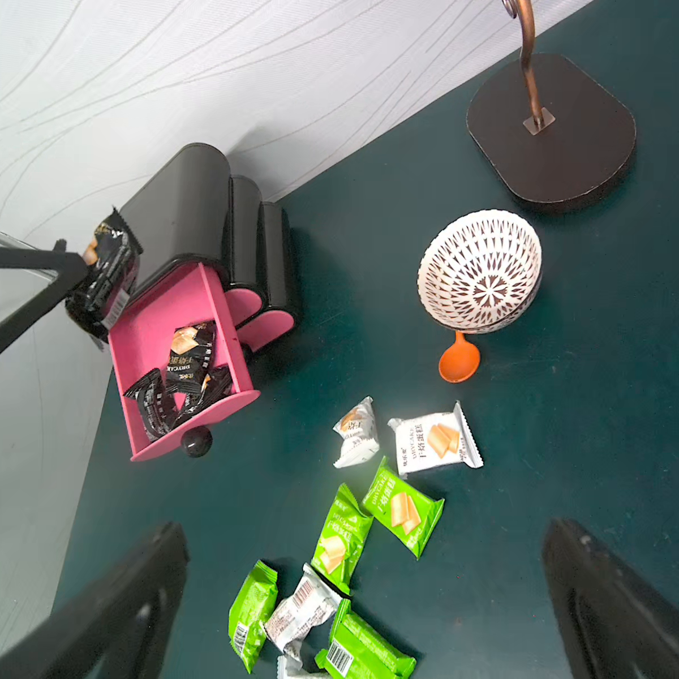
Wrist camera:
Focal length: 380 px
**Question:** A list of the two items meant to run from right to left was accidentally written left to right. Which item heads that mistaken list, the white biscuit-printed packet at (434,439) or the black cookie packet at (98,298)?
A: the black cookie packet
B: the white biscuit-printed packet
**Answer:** A

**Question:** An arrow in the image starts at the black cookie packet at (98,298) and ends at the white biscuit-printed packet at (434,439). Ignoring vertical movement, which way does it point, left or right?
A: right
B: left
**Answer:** A

